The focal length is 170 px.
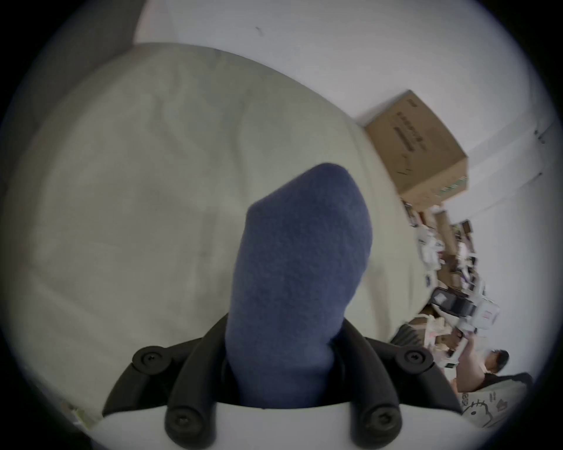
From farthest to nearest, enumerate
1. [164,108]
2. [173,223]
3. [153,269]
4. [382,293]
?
[382,293]
[164,108]
[173,223]
[153,269]

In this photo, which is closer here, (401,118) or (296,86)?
(296,86)

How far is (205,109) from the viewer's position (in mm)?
283

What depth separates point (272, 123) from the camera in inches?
14.70

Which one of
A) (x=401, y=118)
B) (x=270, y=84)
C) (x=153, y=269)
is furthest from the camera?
(x=401, y=118)

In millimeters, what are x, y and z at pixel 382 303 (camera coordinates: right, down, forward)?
(257, 199, 346)

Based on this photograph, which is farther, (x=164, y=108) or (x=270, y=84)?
(x=270, y=84)

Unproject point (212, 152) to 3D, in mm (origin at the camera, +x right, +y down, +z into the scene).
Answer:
(-120, -127, 255)

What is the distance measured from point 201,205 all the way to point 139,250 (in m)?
0.10

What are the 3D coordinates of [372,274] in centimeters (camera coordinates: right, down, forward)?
(22.1, 11.8, 35.8)

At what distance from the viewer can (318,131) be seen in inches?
19.06

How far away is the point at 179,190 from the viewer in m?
0.21

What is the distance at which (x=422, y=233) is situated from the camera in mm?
755

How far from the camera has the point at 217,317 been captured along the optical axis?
17.6 cm

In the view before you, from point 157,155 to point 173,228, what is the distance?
5.08 inches

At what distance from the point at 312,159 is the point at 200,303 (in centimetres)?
38.7

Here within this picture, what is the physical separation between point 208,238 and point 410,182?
40.06 inches

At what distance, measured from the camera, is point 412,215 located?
76.9 centimetres

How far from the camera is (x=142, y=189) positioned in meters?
0.18

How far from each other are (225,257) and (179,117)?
291 mm

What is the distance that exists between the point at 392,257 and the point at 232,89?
70.0 centimetres

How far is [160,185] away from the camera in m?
0.19

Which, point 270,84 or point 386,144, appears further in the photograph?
point 386,144
